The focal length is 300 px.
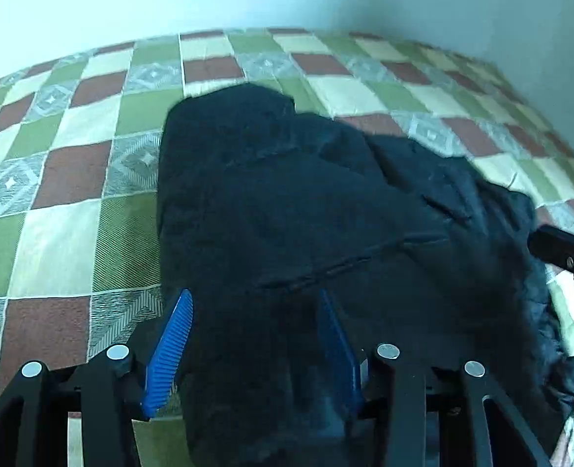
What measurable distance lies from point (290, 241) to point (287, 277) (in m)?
0.019

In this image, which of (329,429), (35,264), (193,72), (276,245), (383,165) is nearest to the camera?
(329,429)

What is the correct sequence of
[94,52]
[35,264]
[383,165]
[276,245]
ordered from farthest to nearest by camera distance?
[94,52] → [35,264] → [383,165] → [276,245]

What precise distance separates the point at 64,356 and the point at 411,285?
248 millimetres

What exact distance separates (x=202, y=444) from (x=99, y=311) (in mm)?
154

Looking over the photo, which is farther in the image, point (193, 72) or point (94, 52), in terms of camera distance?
point (94, 52)

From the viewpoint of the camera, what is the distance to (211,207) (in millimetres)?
164

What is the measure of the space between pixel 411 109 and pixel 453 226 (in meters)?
0.360

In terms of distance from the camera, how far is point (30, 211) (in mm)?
252

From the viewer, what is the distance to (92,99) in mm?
381

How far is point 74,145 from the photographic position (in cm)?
31.8

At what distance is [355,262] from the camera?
0.143 m

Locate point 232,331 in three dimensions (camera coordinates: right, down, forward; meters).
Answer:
(-0.023, 0.044, 0.130)

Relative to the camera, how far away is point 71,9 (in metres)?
0.430

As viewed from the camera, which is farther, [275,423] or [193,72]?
[193,72]

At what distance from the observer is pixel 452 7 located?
0.647 meters

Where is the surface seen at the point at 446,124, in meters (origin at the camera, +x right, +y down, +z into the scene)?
(0.274, -0.177, 0.439)

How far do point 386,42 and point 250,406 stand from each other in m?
0.822

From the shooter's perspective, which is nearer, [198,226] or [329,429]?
[329,429]

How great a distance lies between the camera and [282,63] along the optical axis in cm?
48.4

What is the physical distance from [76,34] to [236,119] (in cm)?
68.6

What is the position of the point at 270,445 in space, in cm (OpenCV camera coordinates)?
(-0.4, 8.9, 10.6)

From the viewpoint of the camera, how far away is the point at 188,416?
0.123m
